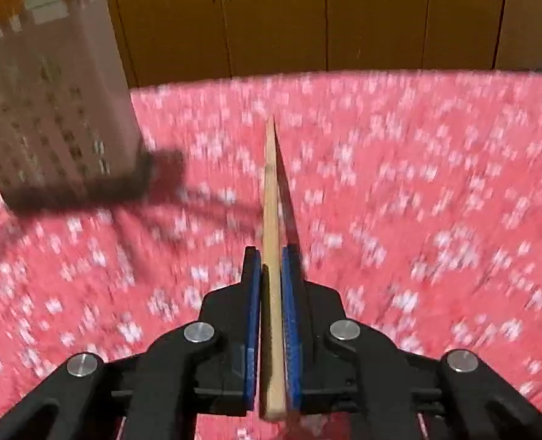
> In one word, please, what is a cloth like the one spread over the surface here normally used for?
Covering
> From where this photo was taken, how far away is the spot at pixel column 190, row 348? Roughly is fine.
0.08 m
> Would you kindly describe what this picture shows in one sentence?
Black gripper jaws with blue inner edges hold a thin, pointed wooden stick over a red cloth with a white floral pattern, with part of a greyish-brown object at the upper left and a brown panelled background.
> The red flowered tablecloth near column 517, row 223 and the spot at pixel column 33, row 182: distance? Roughly is fine.
0.34 m
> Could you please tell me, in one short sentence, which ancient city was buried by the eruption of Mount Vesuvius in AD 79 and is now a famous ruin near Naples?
The city was Pompeii.
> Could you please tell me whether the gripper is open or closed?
The gripper is closed around a thin wooden stick.
> What distance is the red flowered tablecloth near column 517, row 223 from the camera at? Roughly is fine.
0.21 m
